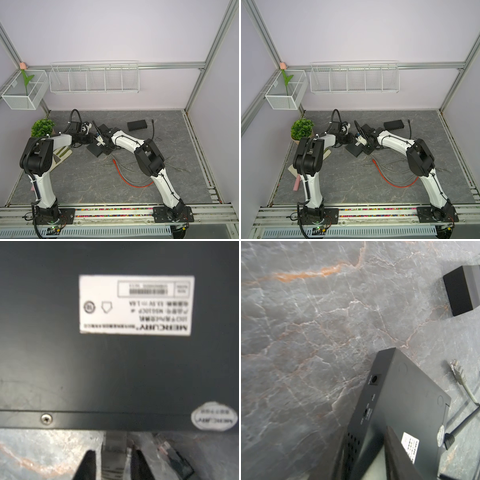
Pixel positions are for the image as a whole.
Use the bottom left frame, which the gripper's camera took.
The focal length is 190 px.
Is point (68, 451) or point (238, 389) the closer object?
point (238, 389)

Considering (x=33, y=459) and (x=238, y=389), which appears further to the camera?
(x=33, y=459)

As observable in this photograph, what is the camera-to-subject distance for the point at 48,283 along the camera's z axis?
0.08 m

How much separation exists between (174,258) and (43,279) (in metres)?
0.05

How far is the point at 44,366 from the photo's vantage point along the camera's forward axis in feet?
0.27

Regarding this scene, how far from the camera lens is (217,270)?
0.08 meters

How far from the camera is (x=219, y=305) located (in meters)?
0.08

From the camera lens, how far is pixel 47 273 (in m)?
0.08

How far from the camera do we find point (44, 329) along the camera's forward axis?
8.1cm

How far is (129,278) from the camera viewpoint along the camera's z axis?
77 millimetres

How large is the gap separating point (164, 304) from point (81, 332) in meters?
0.04

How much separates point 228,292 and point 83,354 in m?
0.06

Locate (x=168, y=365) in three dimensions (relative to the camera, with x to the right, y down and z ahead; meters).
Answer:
(0.021, 0.002, 0.084)

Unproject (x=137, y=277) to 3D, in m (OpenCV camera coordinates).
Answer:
(0.007, -0.031, 0.076)

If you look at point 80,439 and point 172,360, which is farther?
point 80,439

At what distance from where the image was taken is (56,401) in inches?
3.38
